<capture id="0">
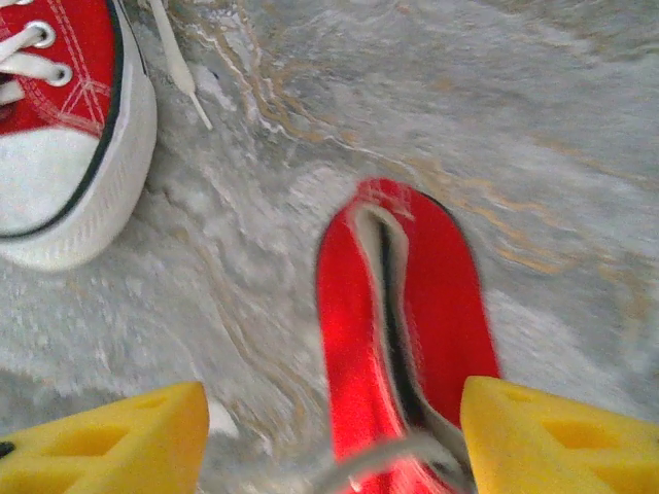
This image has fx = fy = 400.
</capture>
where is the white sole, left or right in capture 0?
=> Left
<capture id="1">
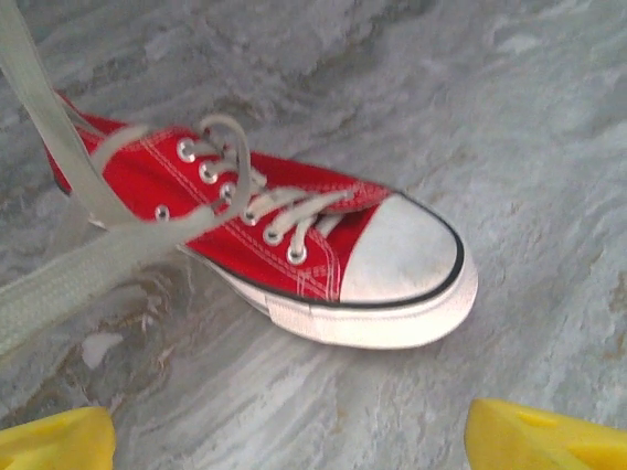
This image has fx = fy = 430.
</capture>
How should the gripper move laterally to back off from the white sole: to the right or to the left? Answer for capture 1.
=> Left
